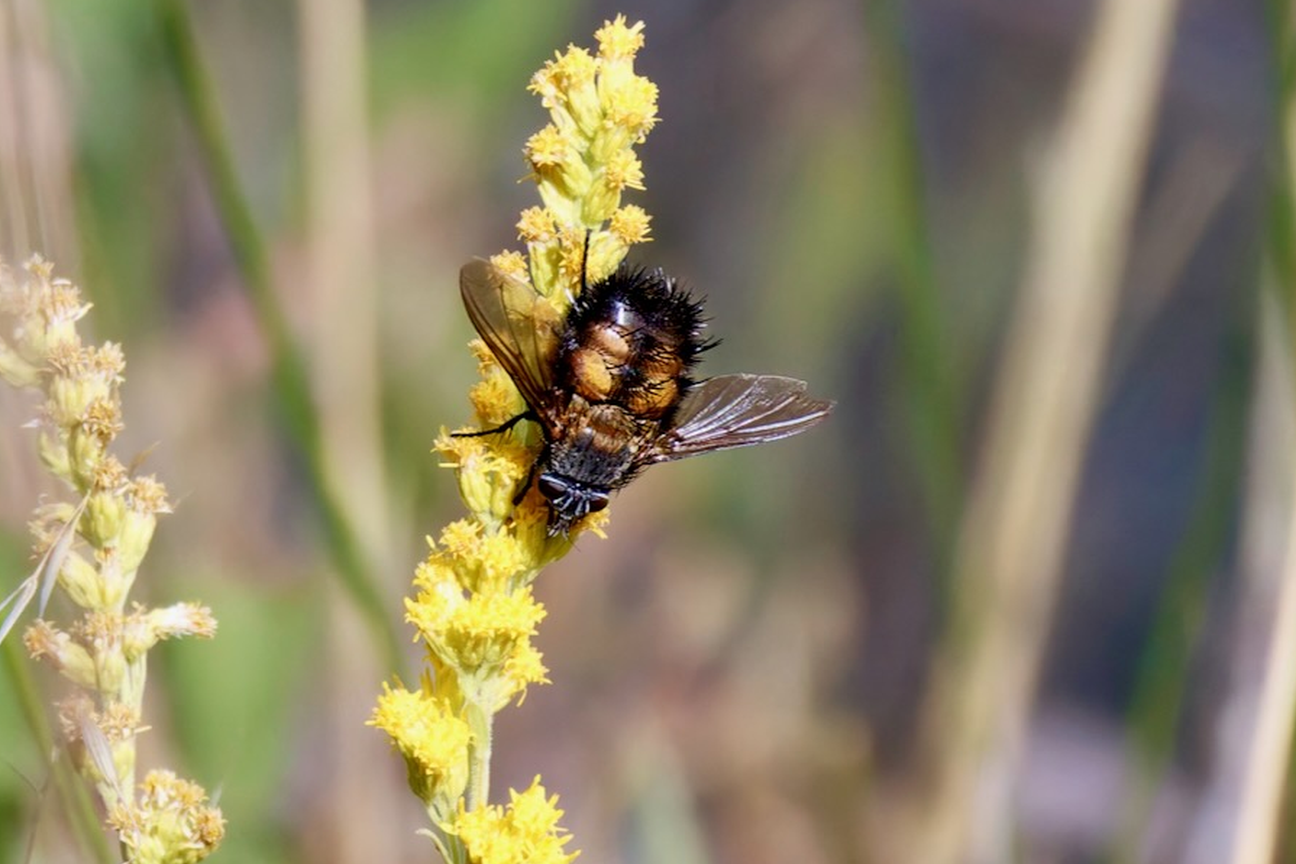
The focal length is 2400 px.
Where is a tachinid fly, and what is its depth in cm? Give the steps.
Location: (619, 382)
Edges: (471, 320), (815, 423)
Apparent size = √((815 - 471)² + (423 - 320)²) = 359 px
True size ≈ 2.1 cm
Distance from the camera = focal length · true size / apparent size = 2400 · 2.1 / 359 = 14.0 cm
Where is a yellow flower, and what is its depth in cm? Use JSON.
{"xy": [471, 621], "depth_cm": 10.3}
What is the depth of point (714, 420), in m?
0.157
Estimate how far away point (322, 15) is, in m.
0.200
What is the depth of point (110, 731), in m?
0.100
